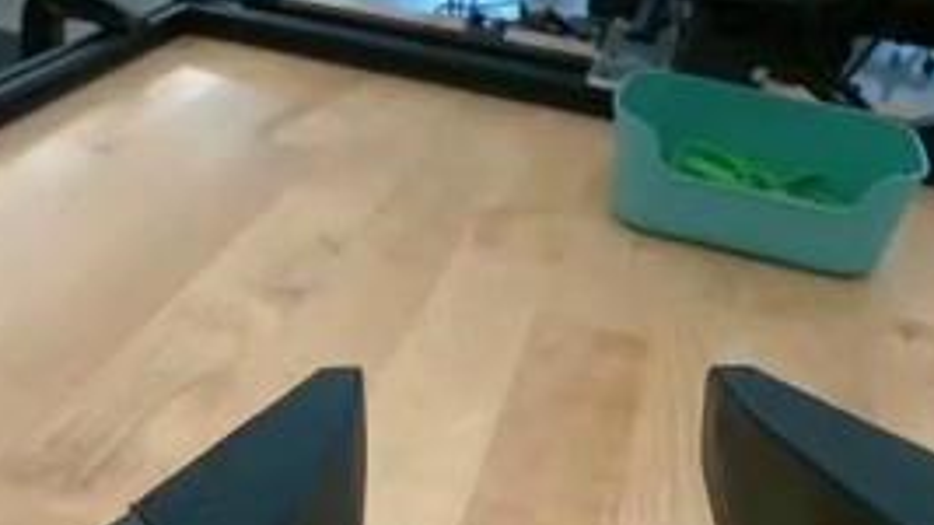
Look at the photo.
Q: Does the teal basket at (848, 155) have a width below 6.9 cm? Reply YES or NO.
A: NO
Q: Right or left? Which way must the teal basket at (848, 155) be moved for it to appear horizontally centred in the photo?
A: left
